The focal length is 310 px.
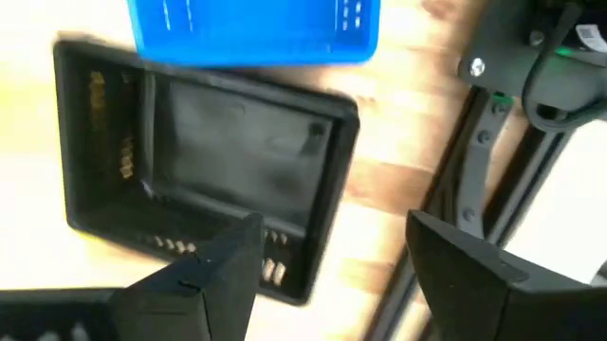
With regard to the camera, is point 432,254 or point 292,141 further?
point 292,141

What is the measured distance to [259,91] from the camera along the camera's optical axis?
0.633 ft

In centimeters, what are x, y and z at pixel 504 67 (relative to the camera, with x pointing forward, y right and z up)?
(20.3, 13.2, 6.9)

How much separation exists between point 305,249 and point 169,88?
0.557ft

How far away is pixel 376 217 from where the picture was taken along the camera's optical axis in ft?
0.899

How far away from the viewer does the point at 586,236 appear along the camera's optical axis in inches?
11.15

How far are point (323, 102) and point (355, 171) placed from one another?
8.0 cm

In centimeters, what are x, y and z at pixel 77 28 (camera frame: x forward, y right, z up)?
(20.7, -15.9, 9.8)

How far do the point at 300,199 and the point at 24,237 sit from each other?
25.2cm

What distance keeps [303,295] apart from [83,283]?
0.221 meters

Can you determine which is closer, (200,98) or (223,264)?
(223,264)

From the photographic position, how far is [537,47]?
19.7 centimetres

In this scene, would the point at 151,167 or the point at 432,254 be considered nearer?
the point at 432,254

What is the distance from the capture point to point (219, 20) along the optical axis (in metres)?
0.205

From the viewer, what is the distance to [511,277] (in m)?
0.061

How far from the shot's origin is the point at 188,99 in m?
0.226

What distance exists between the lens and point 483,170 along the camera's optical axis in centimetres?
22.1

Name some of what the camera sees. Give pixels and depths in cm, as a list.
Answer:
- black basket (204,170): 25.0 cm
- blue basket (257,29): 20.8 cm
